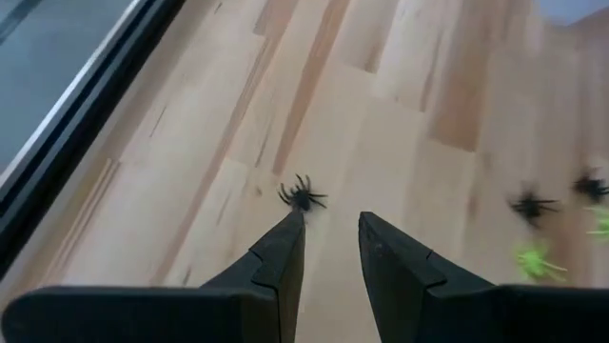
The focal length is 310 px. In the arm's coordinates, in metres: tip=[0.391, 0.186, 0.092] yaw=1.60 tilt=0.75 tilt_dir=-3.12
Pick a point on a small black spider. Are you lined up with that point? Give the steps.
Small black spider: pixel (299, 200)
Going straight down, the gripper lands at: (321, 264)
Error right in the image ≈ -0.015 m
Error up in the image ≈ 0.043 m
Image right, in the arm's axes = (cos(yaw), sin(yaw)) = (cos(1.60), sin(1.60)) = (-0.029, 1.000)
Image up, in the arm's axes = (-sin(yaw), cos(yaw)) = (-1.000, -0.029)
Move = error right · image right + error up · image up = -0.015 · (-0.029, 1.000) + 0.043 · (-1.000, -0.029) = (-0.043, -0.016) m
New position = tip + move = (0.391, 0.186) + (-0.043, -0.016) = (0.348, 0.170) m
Length of the move = √((-0.043)² + (-0.016)²) = 0.046 m
Lined up (within 0.02 m)? 0.046 ≥ 0.02, so no
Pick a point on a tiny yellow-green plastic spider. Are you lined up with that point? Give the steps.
Tiny yellow-green plastic spider: pixel (538, 268)
Going straight down, the gripper lands at: (321, 264)
Error right in the image ≈ 0.148 m
Error up in the image ≈ -0.003 m
Image right, in the arm's axes = (cos(yaw), sin(yaw)) = (cos(1.60), sin(1.60)) = (-0.029, 1.000)
Image up, in the arm's axes = (-sin(yaw), cos(yaw)) = (-1.000, -0.029)
Move = error right · image right + error up · image up = 0.148 · (-0.029, 1.000) + (-0.003) · (-1.000, -0.029) = (-0.001, 0.148) m
New position = tip + move = (0.391, 0.186) + (-0.001, 0.148) = (0.390, 0.334) m
Length of the move = √((-0.001)² + 0.148²) = 0.148 m
Lined up (within 0.02 m)? 0.148 ≥ 0.02, so no
